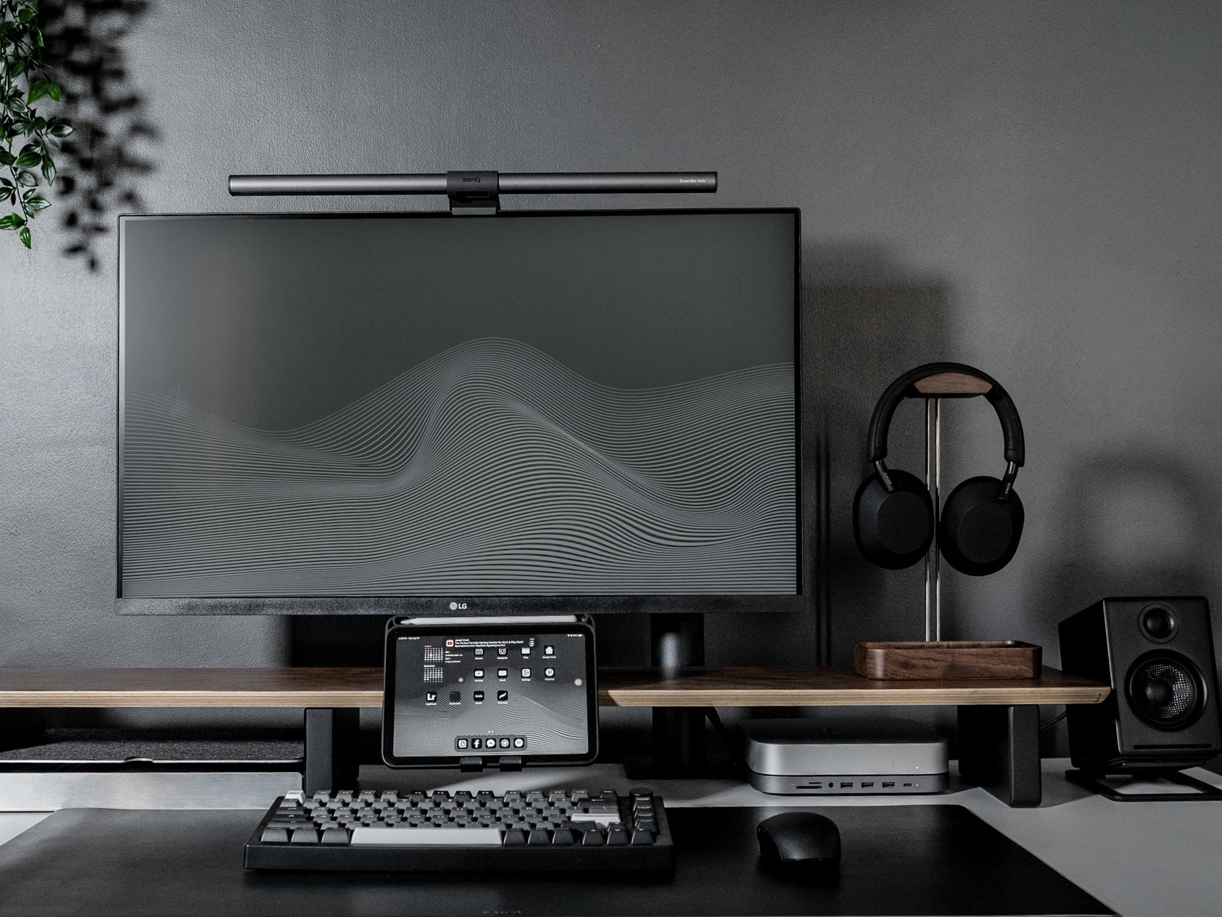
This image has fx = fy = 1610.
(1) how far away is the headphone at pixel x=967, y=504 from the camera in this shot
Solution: Approx. 1573 millimetres
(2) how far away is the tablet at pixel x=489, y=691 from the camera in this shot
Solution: Approx. 1477 millimetres
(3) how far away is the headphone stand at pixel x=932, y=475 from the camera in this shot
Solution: Approx. 1627 millimetres
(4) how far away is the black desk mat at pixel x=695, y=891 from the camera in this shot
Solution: Approx. 1265 millimetres
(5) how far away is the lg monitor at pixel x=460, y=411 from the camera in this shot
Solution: Approx. 1574 millimetres
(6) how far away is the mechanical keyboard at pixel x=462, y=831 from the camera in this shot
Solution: Approx. 1319 millimetres
